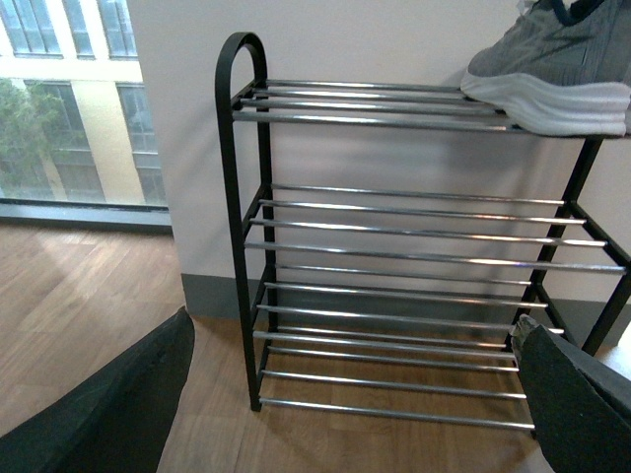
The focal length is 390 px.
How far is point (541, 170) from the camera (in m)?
0.585
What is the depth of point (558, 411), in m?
0.083
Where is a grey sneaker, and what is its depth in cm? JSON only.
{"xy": [557, 73], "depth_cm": 30.9}
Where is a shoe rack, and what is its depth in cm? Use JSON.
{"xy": [301, 329], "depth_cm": 79.6}
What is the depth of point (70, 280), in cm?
98.0
